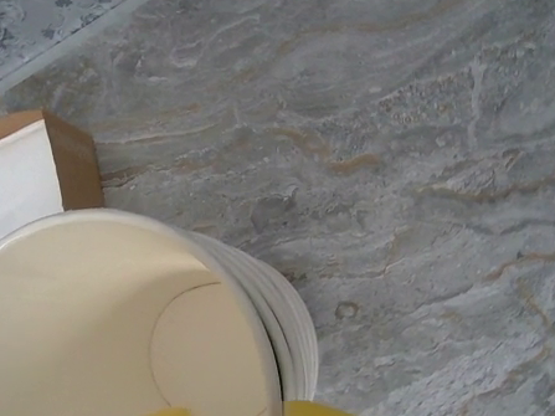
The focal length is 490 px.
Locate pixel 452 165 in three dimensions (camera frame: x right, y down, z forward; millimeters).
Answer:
(105, -25, 304)

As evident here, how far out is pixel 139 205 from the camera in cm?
33.5

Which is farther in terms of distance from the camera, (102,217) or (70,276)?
(70,276)

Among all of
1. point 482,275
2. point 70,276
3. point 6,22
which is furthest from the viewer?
point 6,22

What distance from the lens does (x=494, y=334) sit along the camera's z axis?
0.282 metres

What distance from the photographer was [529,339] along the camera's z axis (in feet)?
0.915

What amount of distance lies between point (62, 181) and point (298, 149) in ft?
0.501

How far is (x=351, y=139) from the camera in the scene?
1.042 ft

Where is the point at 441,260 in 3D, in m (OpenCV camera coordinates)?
(0.096, 0.031, 0.295)

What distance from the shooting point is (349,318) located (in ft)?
0.976

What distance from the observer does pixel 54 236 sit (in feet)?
0.372

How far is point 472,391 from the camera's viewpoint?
279 millimetres

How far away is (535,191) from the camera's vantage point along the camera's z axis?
11.54 inches

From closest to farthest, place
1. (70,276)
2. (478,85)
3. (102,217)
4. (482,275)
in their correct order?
(102,217)
(70,276)
(482,275)
(478,85)

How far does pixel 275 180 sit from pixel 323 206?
1.43 inches

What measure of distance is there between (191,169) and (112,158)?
0.063 meters

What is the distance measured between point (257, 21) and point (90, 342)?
0.861 feet

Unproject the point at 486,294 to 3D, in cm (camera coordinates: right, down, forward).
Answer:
(12.0, 5.0, 28.7)

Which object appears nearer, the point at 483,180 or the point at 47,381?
the point at 47,381

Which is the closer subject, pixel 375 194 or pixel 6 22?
pixel 375 194

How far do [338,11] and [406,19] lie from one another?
0.044 meters

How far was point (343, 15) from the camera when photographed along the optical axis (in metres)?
0.334

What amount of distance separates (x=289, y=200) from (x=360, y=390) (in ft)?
0.410
